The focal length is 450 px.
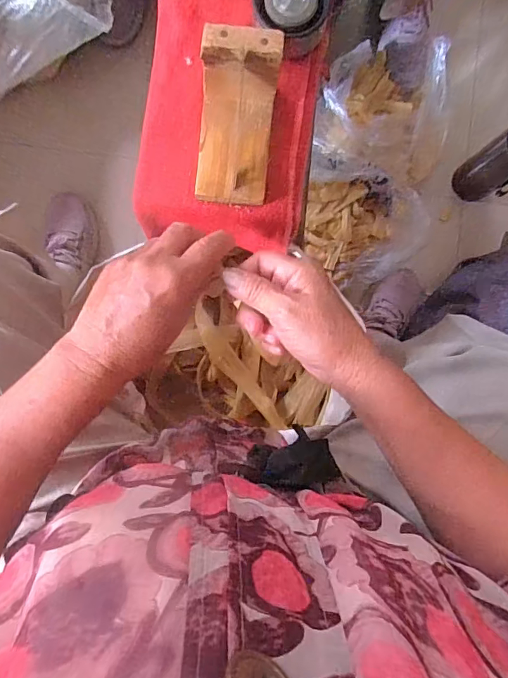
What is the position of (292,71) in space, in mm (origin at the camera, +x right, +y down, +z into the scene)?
(35, -237, 400)

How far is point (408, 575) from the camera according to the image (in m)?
0.237

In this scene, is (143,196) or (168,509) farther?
(143,196)

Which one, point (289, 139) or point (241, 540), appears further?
point (289, 139)

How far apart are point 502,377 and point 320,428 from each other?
193mm

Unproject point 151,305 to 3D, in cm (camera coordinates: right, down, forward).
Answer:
(-6.9, -2.2, 30.2)

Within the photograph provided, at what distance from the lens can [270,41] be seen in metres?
0.324

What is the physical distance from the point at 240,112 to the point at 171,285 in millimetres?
179

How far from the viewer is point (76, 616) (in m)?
0.188

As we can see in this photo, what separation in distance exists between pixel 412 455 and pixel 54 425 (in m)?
0.245

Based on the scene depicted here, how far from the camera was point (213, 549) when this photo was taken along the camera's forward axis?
0.731 ft

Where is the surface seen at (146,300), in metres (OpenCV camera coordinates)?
(-0.072, -0.026, 0.301)

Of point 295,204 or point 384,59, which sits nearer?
point 295,204

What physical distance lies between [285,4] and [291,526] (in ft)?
1.277

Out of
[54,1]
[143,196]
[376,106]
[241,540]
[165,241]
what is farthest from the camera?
[376,106]

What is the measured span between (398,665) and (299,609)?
45 millimetres

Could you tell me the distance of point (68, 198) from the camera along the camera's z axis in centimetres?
75.7

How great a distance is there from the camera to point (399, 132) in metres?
0.730

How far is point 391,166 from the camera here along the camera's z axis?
2.595 ft

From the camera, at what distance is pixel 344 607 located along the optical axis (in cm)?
21.0

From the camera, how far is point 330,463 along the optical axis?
38.3 centimetres

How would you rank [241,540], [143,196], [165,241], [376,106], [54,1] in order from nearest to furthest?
[241,540] < [165,241] < [143,196] < [54,1] < [376,106]

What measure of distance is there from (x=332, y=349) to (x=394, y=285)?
52.6 cm
